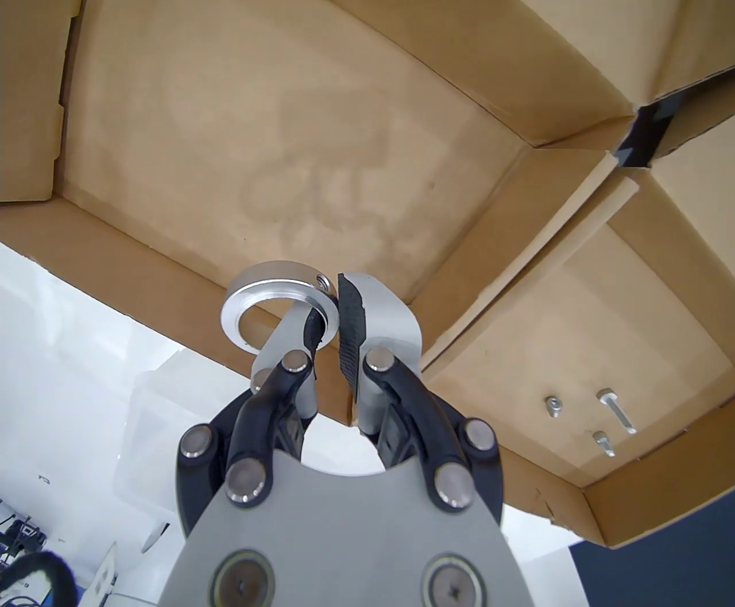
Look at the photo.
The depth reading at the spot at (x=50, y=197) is 20.0 cm.
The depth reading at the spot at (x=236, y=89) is 16.2 cm.
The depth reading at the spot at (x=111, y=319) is 26.6 cm.
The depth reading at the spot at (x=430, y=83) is 15.0 cm.
